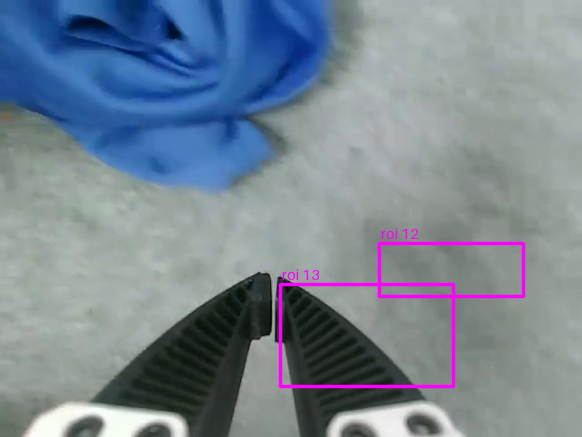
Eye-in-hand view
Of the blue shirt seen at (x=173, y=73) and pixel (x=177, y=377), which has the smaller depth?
Pixel (x=177, y=377).
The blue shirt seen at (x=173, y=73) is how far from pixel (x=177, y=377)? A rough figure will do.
6 inches.
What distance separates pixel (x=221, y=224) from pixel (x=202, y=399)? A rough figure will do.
5 inches.
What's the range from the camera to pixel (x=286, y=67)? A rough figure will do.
8 inches.
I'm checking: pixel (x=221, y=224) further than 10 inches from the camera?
Nope.
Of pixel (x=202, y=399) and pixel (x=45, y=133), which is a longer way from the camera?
Pixel (x=45, y=133).
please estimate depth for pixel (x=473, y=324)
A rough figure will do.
10 inches.
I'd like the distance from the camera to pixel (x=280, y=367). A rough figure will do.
9 inches.
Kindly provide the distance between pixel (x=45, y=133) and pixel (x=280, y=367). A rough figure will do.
7 inches.
